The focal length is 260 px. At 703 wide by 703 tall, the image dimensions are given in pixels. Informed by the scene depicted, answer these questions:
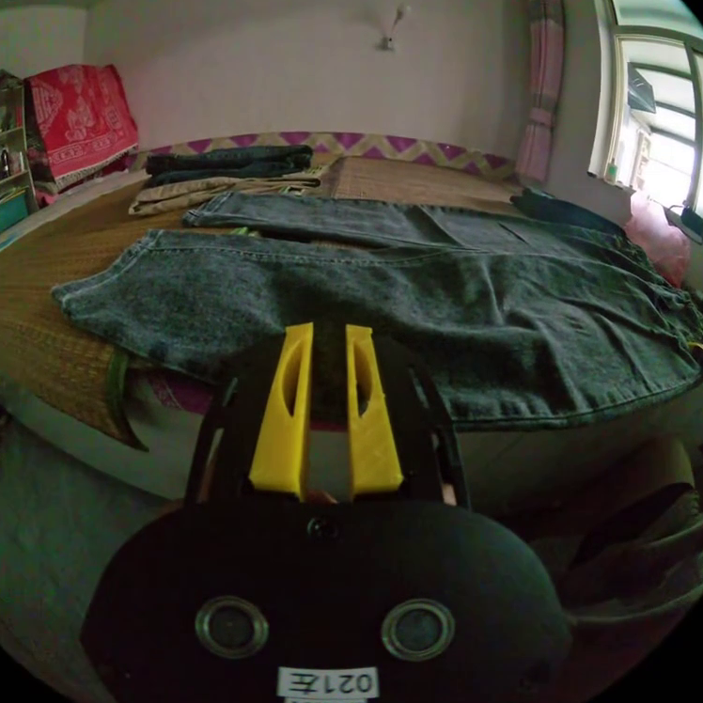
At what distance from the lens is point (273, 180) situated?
0.55 meters

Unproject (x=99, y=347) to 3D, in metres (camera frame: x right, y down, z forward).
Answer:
(-0.220, 0.003, 0.169)

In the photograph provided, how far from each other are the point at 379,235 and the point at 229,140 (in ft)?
7.73

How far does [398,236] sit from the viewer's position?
424 mm

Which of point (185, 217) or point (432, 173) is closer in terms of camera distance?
point (185, 217)

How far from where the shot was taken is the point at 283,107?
1.54 meters

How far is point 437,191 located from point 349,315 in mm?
831

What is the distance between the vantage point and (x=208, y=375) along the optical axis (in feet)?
0.58

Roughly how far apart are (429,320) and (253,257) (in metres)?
0.22

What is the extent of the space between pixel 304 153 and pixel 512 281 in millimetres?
585

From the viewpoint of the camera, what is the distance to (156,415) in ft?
0.66

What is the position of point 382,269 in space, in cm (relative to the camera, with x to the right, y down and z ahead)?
(3.7, -9.7, 30.7)

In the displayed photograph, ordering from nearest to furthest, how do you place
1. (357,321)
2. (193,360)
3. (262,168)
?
(193,360), (357,321), (262,168)

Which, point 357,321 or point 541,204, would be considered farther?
point 541,204

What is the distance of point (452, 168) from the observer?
5.687 ft

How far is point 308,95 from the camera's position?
4.819ft

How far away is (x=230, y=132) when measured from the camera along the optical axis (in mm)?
1649

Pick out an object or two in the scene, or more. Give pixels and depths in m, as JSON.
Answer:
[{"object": "dark gray denim jeans", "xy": [404, 300], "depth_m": 0.265}]
